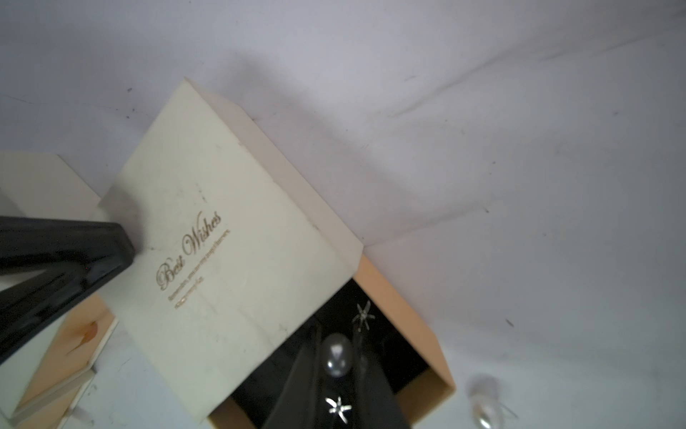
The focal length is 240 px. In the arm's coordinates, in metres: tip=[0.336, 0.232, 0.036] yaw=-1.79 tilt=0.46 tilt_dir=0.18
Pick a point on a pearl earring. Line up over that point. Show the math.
Pearl earring: at (337, 356)
Spot straight below the gripper: (337, 344)
Offset right in the picture ≈ 0.001 m
Offset up in the picture ≈ 0.000 m
Picture right, in the arm's axes = (cos(yaw), sin(yaw)) = (cos(-1.79), sin(-1.79)) = (-0.217, -0.976)
Picture up, in the arm's axes = (-sin(yaw), cos(yaw)) = (0.976, -0.217)
Move = offset right × picture right + offset up × picture up = 0.001 × (-0.217, -0.976) + 0.000 × (0.976, -0.217) = (0.000, -0.001) m
New position = tip + move = (0.336, 0.232) + (0.000, -0.001) = (0.336, 0.231) m
Length of the move = √(0.000² + (-0.001)²) = 0.001 m
Already lined up (within 0.02 m)? 0.001 < 0.02, so yes
